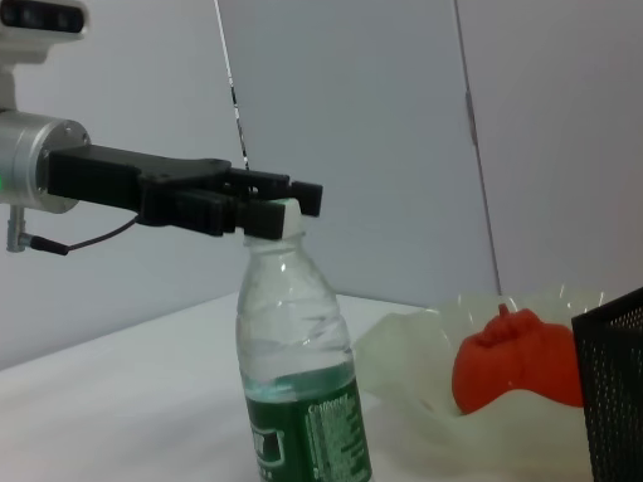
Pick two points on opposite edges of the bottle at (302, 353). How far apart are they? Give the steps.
Physical size ≈ 5.7 cm
Opposite edges: (239, 364), (350, 346)
Size in pixels = √((350 - 239)² + (364 - 346)²) = 112 px
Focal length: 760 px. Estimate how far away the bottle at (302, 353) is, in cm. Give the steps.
Distance = focal length · physical size / size in pixels = 760 · 5.7 / 112 = 38.7 cm
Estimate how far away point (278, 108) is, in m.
0.92
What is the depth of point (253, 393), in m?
0.38
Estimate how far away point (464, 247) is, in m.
0.72
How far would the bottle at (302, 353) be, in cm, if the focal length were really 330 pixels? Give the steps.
Distance = focal length · physical size / size in pixels = 330 · 5.7 / 112 = 16.8 cm
